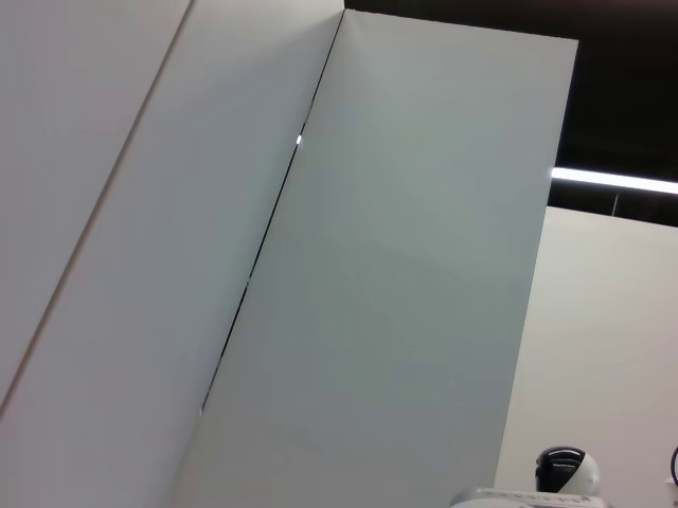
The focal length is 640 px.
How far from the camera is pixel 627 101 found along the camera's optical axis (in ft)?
11.031

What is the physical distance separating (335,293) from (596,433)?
2280 millimetres

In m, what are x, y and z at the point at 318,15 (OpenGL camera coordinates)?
(-0.020, 0.367, -0.984)

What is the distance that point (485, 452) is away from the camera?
812mm

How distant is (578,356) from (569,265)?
18.25 inches

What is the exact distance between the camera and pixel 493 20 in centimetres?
321.4

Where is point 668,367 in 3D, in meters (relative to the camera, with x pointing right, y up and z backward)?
(1.487, -0.491, -2.876)

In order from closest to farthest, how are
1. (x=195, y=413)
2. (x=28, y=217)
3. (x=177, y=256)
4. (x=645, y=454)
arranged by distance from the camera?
(x=28, y=217) < (x=177, y=256) < (x=195, y=413) < (x=645, y=454)

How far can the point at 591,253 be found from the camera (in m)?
3.168

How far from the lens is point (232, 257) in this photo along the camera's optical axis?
0.852 metres

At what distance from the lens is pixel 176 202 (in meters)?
0.682

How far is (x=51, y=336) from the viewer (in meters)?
0.534

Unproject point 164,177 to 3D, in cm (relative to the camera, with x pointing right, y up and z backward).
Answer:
(-16.7, 8.0, -64.8)

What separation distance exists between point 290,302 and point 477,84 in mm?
447

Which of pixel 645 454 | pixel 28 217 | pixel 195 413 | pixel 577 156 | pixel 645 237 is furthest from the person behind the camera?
pixel 577 156

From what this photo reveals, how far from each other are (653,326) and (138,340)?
2.853m

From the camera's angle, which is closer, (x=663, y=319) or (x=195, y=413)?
(x=195, y=413)

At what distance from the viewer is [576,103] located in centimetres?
350.6

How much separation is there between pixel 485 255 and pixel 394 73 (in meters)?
0.341

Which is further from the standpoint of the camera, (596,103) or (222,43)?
(596,103)

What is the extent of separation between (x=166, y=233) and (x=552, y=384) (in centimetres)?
256.5

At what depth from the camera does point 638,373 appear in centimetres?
287.7

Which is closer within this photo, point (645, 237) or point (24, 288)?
point (24, 288)
